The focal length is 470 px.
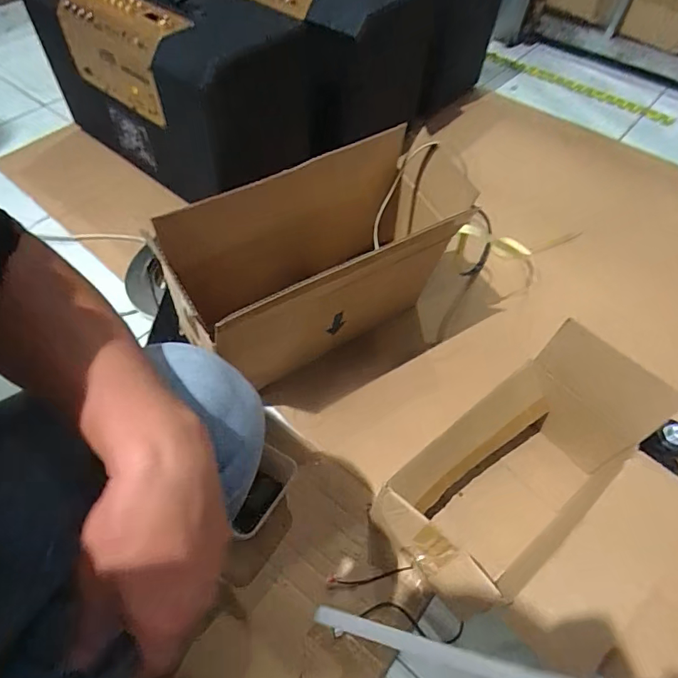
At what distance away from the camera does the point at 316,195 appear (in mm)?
664

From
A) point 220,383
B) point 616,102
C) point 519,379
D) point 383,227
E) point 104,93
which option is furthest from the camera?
point 616,102

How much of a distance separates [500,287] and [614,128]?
29.69 inches

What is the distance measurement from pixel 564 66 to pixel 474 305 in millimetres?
1182

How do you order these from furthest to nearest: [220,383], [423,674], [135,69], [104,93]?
[104,93] → [135,69] → [423,674] → [220,383]

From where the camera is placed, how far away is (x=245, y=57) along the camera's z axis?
34.63 inches

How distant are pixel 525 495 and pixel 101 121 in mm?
1153

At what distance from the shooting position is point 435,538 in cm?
54.7

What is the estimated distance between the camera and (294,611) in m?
0.582

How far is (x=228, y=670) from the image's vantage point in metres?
0.543

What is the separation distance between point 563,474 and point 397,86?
1043 mm

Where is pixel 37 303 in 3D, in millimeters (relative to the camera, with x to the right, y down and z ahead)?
(-219, -25, 337)

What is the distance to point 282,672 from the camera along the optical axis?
547 mm

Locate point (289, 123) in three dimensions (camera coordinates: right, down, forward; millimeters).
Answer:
(-119, -514, 1157)

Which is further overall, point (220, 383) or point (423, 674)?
point (423, 674)

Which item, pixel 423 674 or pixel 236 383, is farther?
pixel 423 674

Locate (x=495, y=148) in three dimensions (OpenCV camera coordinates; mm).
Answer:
(403, -488, 1259)

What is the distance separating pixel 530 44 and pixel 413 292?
132.3 cm

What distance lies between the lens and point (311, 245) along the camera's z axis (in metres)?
0.745

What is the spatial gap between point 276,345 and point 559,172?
0.982 metres

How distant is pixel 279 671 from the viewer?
0.547 meters

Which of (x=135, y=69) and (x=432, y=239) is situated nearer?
(x=432, y=239)

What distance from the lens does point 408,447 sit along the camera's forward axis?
2.359ft
